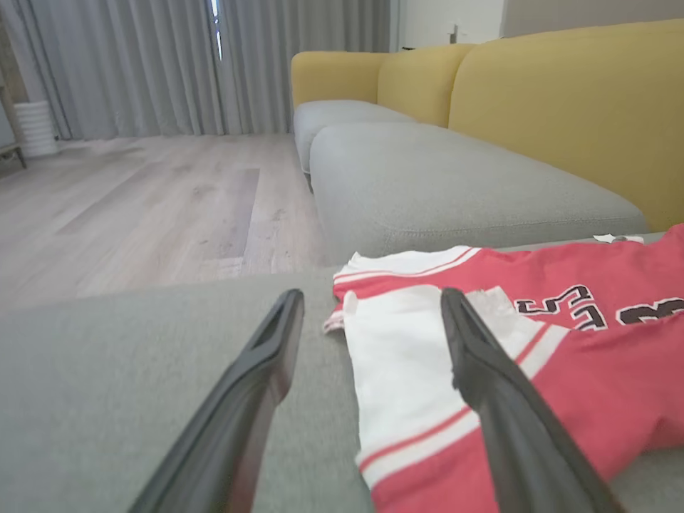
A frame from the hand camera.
What's the distance from my viewpoint to the spot at pixel (230,17)? Report lengths in feet. Round it.
The camera is 10 feet from the spot at pixel (230,17).
How much distance separates the camera from the spot at pixel (489,59)? Report lengths in feet. Round it.
About 4 feet from the camera.
Work out how far the spot at pixel (241,229) is from the camera's viewpoint. Report lengths in feet. Round it.
Roughly 5 feet from the viewpoint.
Depth of the spot at pixel (254,165) from the viewer? Report lengths in feet. Round it.
I'd estimate 7 feet.
From the camera's point of view, is the spot at pixel (394,68) more than 4 feet away? (yes/no)
yes
